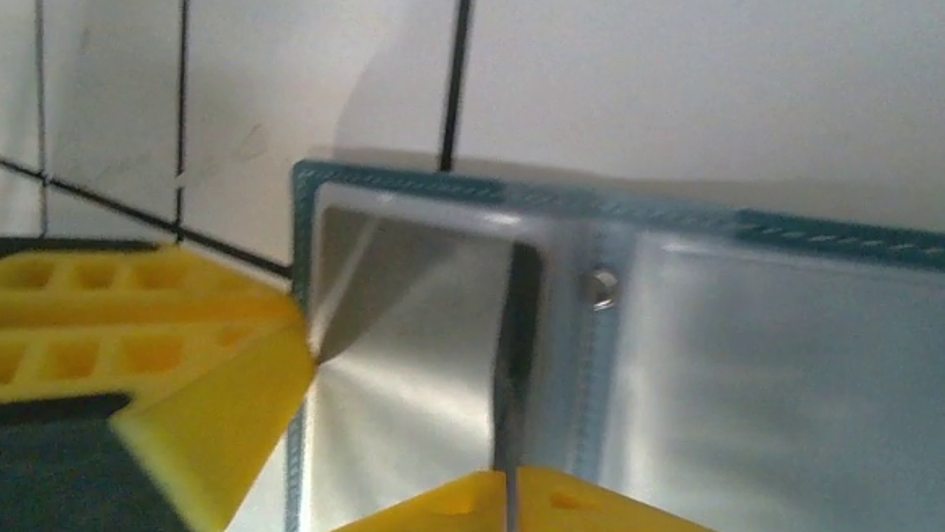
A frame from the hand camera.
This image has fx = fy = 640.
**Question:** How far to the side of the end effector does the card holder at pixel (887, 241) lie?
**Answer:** Right 0.049 m.

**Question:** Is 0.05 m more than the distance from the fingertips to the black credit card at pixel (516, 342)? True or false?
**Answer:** True.

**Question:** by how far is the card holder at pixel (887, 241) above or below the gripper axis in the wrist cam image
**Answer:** Up 0.038 m.

